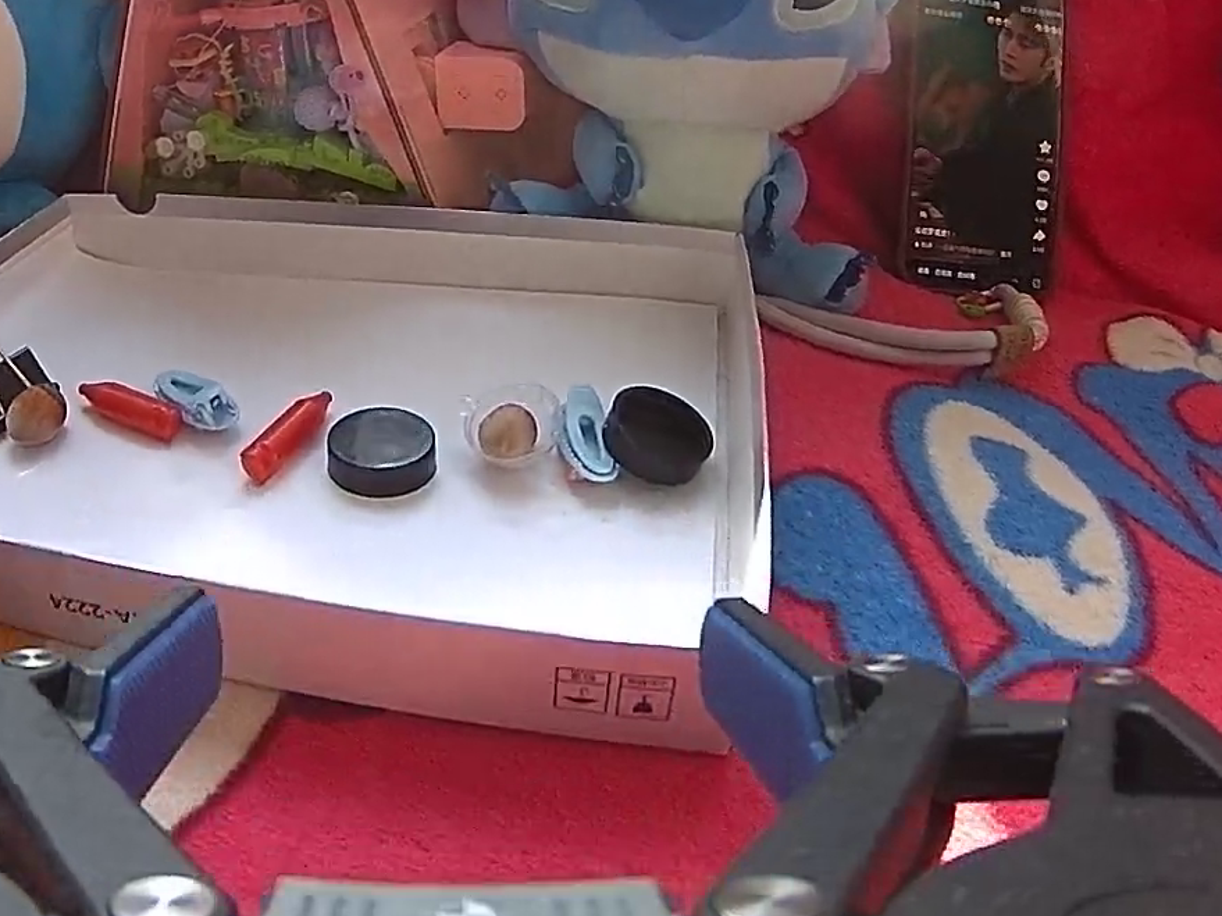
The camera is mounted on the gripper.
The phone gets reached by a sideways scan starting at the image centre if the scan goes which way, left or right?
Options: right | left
right
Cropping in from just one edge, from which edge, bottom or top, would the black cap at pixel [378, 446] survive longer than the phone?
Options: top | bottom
top
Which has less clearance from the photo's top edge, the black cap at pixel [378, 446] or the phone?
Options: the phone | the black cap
the phone
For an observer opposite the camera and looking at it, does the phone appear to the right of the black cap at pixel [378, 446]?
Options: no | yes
no
